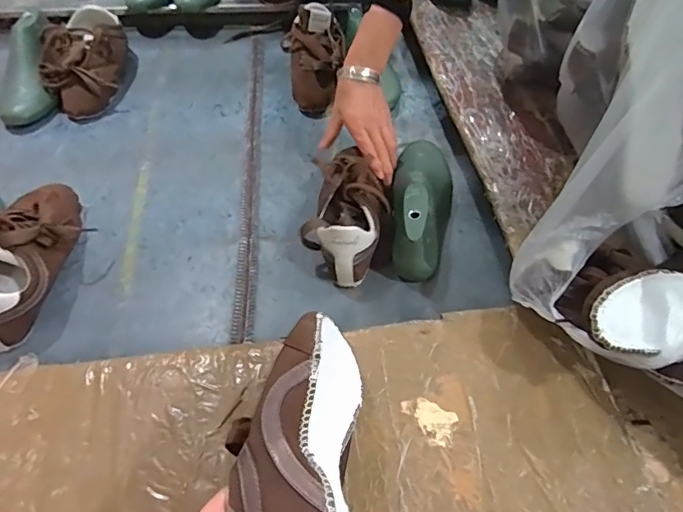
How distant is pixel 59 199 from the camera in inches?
25.91

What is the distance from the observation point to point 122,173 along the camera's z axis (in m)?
0.746

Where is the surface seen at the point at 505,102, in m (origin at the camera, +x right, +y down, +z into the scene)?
(0.272, -0.253, 0.767)

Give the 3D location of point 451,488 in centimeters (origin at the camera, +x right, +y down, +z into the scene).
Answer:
(9.6, 20.1, 40.5)

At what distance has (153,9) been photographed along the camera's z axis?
3.205 ft

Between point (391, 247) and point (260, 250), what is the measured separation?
0.174 m

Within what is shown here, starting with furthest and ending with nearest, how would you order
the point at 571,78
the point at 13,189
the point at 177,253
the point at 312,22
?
the point at 312,22 → the point at 13,189 → the point at 177,253 → the point at 571,78

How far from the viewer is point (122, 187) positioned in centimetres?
72.9

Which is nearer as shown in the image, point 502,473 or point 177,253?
point 502,473

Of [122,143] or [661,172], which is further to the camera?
[122,143]

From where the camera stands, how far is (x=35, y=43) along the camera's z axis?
836 millimetres

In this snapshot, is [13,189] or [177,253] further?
[13,189]

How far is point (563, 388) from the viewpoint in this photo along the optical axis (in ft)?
1.492

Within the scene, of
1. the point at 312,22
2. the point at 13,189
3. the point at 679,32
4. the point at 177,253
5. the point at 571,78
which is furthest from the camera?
the point at 312,22

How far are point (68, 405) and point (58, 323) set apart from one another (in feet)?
0.482

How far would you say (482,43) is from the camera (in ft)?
2.886

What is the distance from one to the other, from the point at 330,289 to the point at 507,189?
11.18 inches

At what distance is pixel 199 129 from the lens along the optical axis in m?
0.805

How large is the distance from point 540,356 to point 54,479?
465mm

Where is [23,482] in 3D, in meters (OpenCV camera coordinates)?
(-0.274, 0.197, 0.434)

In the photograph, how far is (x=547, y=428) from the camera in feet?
1.418

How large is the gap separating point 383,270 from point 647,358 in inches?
12.36

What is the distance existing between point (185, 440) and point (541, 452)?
32.5 cm
